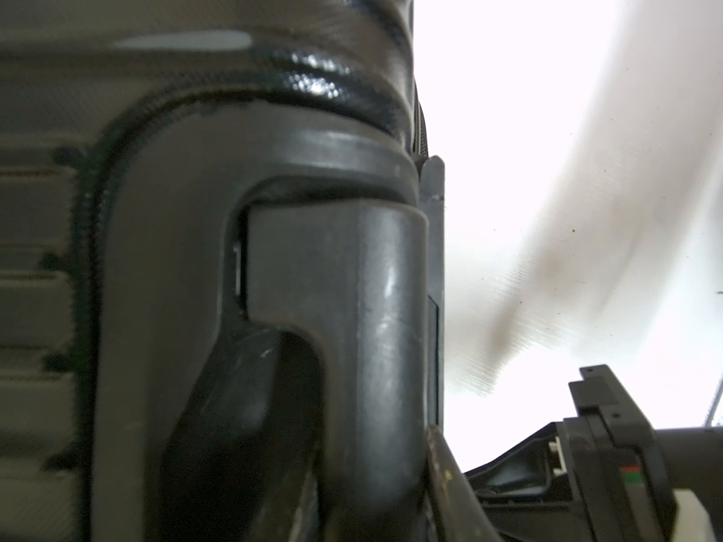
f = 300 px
The camera is separated from the surface at (532, 512) by 130 millimeters.
A straight line from the surface at (532, 512) to the surface at (98, 220) would be 181 millimeters long.
The surface at (667, 295) is at a depth of 250 millimeters.
The surface at (379, 18) appears at a camera distance of 61 millimeters.
The depth at the surface at (98, 220) is 64 millimeters.
From the viewpoint of this photo, the surface at (513, 335) is 261 millimeters away.
